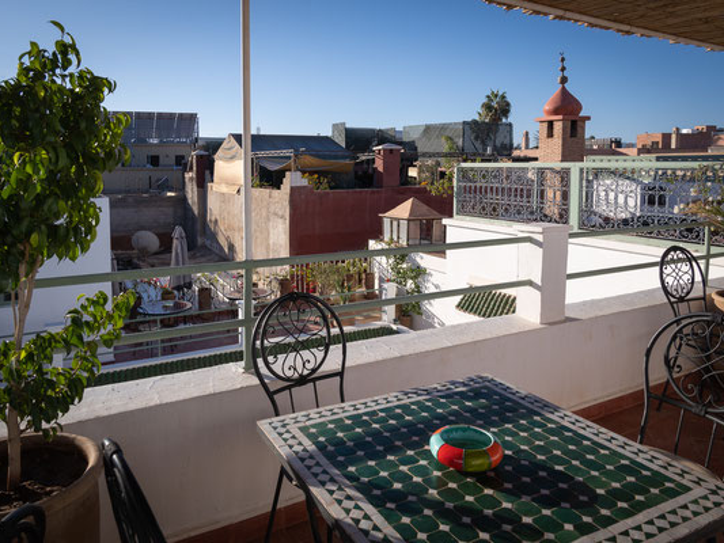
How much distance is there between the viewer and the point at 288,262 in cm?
271

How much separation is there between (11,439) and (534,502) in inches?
58.3

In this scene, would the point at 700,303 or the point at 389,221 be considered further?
the point at 389,221

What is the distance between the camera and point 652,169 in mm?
7204

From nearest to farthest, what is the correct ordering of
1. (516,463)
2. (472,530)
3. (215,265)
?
(472,530) < (516,463) < (215,265)

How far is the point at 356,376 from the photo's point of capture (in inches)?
112

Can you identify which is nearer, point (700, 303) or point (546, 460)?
point (546, 460)

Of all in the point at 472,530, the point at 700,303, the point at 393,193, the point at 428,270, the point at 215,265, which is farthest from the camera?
the point at 393,193

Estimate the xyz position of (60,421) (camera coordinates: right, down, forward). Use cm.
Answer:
(-111, 55, 216)

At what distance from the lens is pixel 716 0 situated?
3290 mm

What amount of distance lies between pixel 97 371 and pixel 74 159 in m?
0.70

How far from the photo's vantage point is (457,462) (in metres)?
1.68

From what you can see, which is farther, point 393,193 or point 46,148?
point 393,193

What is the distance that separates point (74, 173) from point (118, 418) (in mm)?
1041

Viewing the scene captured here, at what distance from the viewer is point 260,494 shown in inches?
102

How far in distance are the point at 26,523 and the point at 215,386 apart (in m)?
1.44

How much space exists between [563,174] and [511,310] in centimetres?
283

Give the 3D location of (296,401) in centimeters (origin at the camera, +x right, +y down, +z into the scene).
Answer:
(-30, 60, 270)

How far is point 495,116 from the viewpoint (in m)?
38.1

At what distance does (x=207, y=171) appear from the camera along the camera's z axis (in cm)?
2452

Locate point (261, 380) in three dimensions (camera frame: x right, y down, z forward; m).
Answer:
(-0.41, 0.44, 2.39)

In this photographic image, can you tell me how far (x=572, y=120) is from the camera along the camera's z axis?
11898mm

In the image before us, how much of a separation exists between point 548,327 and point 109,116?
270 centimetres
